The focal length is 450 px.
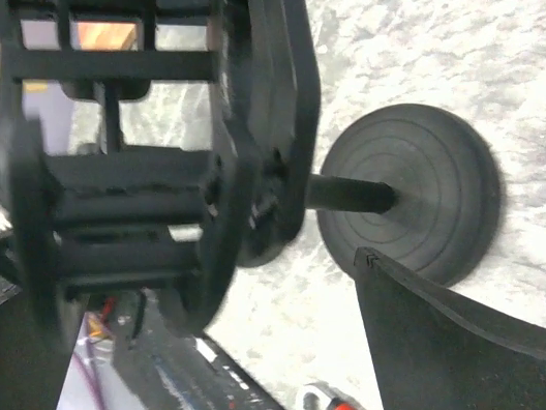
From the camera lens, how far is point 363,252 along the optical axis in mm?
141

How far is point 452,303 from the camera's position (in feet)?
0.316

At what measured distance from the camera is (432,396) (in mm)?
91

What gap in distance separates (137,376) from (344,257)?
1.072ft

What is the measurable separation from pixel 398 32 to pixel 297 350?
222mm

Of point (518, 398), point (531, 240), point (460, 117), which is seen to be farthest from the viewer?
point (460, 117)

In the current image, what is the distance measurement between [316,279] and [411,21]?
0.174 metres

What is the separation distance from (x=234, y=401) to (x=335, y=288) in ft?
0.483

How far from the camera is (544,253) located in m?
0.216

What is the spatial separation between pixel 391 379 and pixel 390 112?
185 mm

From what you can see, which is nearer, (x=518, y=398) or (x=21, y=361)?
(x=518, y=398)

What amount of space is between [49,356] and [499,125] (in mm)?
223

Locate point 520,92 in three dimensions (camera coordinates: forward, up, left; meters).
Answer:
(0.226, 0.055, -0.120)

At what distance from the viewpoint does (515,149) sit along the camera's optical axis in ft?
0.744

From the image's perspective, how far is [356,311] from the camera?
0.290 m

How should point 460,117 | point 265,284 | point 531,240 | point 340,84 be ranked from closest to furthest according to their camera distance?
point 531,240 < point 460,117 < point 340,84 < point 265,284

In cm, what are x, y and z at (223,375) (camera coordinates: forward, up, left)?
(38.4, -14.6, 4.3)

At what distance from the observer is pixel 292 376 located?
0.328m

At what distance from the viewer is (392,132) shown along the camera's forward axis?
263mm

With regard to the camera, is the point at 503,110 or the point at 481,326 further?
the point at 503,110

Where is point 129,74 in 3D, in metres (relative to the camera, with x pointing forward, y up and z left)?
(0.108, 0.032, 0.036)

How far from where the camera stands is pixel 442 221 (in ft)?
0.776

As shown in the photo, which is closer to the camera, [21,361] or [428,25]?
[21,361]
